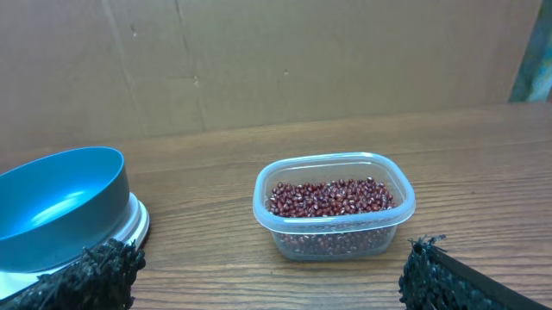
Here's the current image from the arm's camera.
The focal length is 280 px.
Where does the blue bowl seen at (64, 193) sit laterally compared with the fingertips?
a. 28 cm left
b. 28 cm right
a. 28 cm left
How far do the fingertips need to slide left or right to match up with the white scale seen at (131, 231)?
a. 17 cm left
b. 17 cm right
a. 17 cm left
How far does the hand have to reach forward to get level with the white scale?
a. 19 cm
b. 5 cm
c. 38 cm
d. 9 cm
a. 19 cm
